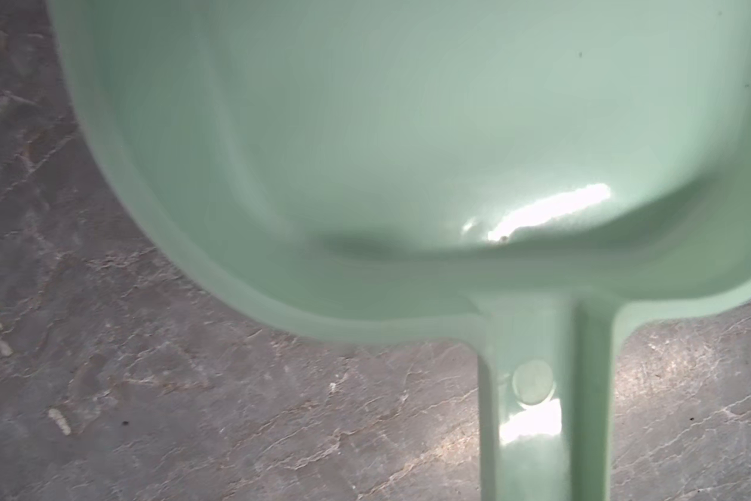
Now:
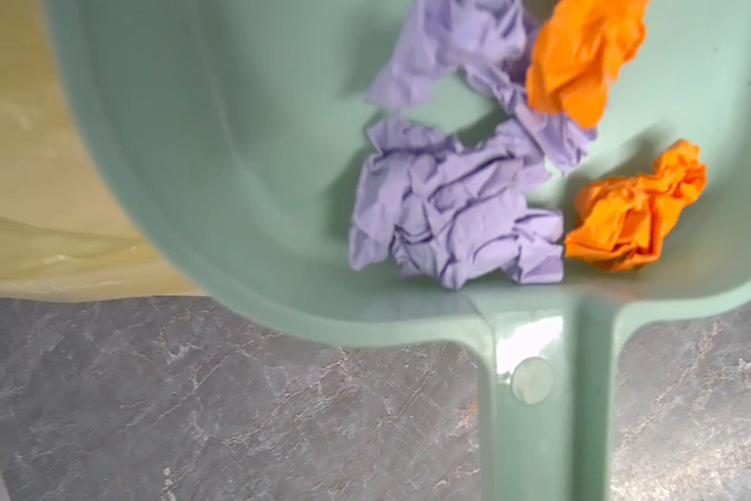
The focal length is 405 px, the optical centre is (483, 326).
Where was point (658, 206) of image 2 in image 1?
out of view
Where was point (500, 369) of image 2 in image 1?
moved
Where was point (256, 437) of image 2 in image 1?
[148, 259]
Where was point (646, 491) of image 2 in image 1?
[688, 350]
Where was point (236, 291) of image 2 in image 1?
moved
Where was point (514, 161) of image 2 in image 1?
out of view
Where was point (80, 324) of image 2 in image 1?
out of view
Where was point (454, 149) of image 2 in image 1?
out of view
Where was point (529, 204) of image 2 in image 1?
out of view
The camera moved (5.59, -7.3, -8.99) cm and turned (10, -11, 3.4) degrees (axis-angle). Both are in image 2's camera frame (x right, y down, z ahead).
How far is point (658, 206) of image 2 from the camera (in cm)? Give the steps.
In image 1: out of view, so can't triangulate
Estimated depth ≈ 10.2 cm
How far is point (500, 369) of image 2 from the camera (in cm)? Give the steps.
In image 1: it moved, so can't triangulate
Estimated depth ≈ 8.6 cm
